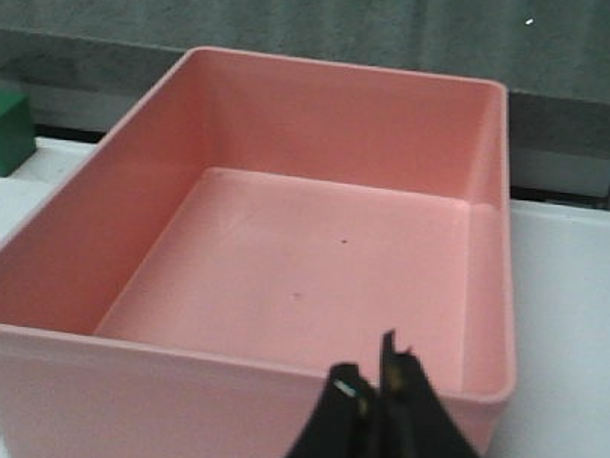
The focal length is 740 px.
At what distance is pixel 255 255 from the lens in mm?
519

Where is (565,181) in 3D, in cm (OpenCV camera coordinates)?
(21.3, -3.9, 59.3)

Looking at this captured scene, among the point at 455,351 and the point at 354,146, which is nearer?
the point at 455,351

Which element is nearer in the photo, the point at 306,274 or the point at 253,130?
the point at 306,274

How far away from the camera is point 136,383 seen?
316mm

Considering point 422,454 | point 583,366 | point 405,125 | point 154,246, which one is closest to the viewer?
point 422,454

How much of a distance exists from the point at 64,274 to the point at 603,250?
37.5 centimetres

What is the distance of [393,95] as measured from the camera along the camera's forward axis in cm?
55.0

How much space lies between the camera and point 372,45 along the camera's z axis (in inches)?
23.84

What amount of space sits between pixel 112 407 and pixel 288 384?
83mm

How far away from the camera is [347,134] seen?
57.5cm

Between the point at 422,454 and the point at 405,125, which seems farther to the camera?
the point at 405,125

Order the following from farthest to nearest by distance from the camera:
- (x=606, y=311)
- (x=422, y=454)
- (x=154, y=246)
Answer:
(x=154, y=246) > (x=606, y=311) > (x=422, y=454)

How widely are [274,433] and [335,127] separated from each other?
30.6 cm

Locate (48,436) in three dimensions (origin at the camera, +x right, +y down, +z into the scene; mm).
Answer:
(-116, 94, 352)

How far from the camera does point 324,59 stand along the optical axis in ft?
1.903

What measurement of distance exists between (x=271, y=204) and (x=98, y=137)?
0.182m

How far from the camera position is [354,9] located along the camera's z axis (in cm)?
67.6

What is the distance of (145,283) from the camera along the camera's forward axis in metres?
0.490

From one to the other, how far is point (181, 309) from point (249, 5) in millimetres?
324

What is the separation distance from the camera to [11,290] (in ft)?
1.203

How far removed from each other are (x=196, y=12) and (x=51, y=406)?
407 millimetres

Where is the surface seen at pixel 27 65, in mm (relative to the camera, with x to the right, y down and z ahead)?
(-222, -132, 618)
